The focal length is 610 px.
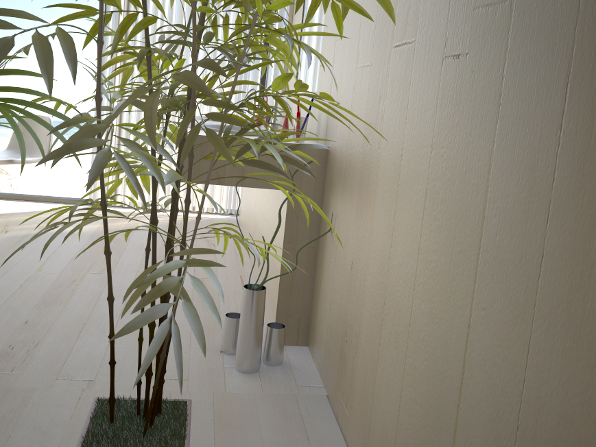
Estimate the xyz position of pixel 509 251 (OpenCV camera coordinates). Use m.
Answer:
(0.32, 0.04, 0.91)

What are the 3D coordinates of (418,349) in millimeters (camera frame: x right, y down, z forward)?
(244, 255, 1257)

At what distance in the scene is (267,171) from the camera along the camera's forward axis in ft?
7.29

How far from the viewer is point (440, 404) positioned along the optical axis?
1135mm

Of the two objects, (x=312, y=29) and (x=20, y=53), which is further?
(x=20, y=53)

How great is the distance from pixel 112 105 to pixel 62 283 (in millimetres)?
2009

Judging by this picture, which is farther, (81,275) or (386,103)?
(81,275)

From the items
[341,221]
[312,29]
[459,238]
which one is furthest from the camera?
[312,29]

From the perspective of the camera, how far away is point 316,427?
1.80m

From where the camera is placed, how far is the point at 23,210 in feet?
14.0

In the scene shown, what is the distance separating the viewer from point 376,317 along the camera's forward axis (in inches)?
60.8

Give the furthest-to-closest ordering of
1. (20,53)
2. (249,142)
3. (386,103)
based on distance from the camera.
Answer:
(20,53)
(386,103)
(249,142)

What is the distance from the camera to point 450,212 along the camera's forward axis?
1.13m

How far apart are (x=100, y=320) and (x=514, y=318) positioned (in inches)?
74.6

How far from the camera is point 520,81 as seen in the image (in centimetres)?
90

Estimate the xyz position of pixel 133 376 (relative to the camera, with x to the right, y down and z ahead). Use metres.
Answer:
(-0.53, 0.49, 2.00)

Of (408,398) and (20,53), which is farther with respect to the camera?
(20,53)

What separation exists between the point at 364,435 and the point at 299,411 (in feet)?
1.13

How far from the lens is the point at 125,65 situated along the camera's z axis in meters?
1.06

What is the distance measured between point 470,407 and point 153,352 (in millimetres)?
527

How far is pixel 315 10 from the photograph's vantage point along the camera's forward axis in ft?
3.43

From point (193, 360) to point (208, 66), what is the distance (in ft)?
5.11

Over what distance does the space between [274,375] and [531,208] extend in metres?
1.42
